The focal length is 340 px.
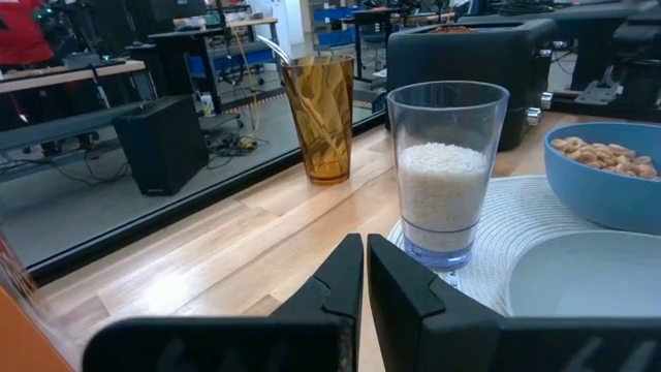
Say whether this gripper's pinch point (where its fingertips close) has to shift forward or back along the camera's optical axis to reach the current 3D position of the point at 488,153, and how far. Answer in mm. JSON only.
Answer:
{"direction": "forward", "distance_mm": 128}

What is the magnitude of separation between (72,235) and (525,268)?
2.418 m

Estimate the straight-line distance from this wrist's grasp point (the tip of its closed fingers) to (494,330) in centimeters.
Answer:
7.4

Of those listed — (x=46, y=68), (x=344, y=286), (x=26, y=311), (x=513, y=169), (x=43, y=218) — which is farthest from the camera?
(x=46, y=68)

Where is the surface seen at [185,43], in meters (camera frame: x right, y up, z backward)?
(-1.476, 1.448, -3.309)

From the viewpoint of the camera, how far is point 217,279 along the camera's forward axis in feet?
1.011

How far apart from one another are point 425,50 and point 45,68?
10.003ft

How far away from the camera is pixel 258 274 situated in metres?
0.310

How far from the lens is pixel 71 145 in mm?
2910

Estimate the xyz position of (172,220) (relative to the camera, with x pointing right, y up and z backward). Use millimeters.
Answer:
(-193, -38, -401)

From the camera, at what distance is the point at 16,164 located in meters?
2.669

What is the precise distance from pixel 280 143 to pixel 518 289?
2942mm

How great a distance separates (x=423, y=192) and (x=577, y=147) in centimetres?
20.5

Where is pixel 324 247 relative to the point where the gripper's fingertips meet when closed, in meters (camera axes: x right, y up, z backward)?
(-0.019, -0.039, -0.227)

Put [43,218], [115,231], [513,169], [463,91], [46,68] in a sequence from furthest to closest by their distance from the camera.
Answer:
[46,68] → [43,218] → [513,169] → [115,231] → [463,91]

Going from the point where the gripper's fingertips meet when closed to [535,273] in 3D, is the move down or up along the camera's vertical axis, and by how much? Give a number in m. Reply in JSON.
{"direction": "down", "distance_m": 0.044}

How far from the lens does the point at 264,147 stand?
2996 mm

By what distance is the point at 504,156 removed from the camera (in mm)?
488

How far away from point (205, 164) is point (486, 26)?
2.554 meters

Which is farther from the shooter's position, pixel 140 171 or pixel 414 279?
pixel 140 171

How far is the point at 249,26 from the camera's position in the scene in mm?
4746

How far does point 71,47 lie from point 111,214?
1.518 metres

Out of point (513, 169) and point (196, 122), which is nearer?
point (513, 169)

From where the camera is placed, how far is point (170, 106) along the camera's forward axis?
91.34 inches

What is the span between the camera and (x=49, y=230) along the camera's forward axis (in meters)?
2.026

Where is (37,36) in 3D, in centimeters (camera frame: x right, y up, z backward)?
(-221.3, 114.1, -248.1)

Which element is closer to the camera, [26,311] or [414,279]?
[414,279]
